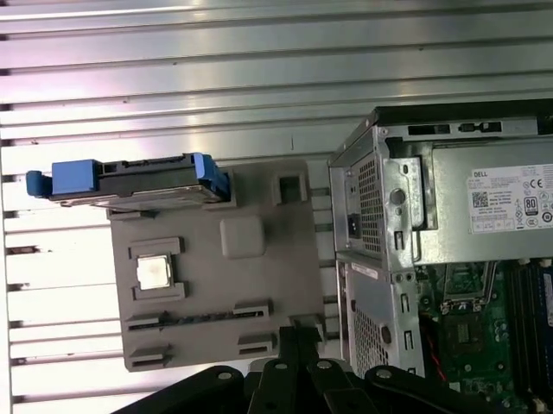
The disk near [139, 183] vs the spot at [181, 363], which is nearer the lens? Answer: The disk near [139, 183].
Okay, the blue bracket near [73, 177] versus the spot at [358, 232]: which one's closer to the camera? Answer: The blue bracket near [73, 177].
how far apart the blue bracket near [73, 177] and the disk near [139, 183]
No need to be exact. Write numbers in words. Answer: Four centimetres.
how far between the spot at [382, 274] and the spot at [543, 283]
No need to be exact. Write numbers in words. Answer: Twenty-five centimetres.
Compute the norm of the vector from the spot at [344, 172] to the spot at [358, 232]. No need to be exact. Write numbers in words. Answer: Seven centimetres.
